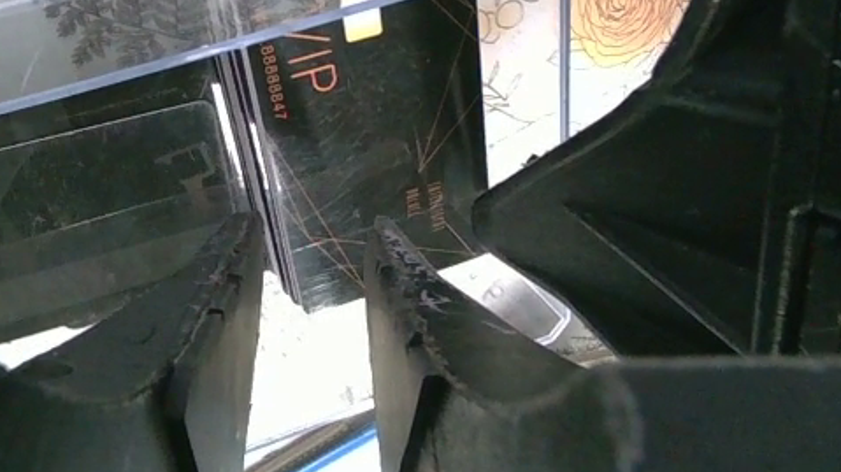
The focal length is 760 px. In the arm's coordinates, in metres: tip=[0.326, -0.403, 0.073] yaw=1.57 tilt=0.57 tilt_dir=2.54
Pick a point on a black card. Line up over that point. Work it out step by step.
Black card: at (35, 230)
Spot straight below the gripper: (271, 172)
Gap right in the image ≈ -0.054 m
Gap up in the image ≈ -0.019 m
Image right, in the arm's axes = (cos(yaw), sin(yaw)) = (cos(1.57), sin(1.57)) = (0.001, 1.000)
Image up, in the arm's axes = (-sin(yaw), cos(yaw)) = (-1.000, 0.001)
Move = gap right × image right + gap up × image up = -0.054 × (0.001, 1.000) + (-0.019) × (-1.000, 0.001) = (0.019, -0.054) m
Goal = tip + move = (0.326, -0.403) + (0.019, -0.054) = (0.345, -0.457) m
Distance to move = √(0.019² + (-0.054)²) = 0.057 m
Lined up to begin with (within 0.02 m)? 0.057 ≥ 0.02, so no
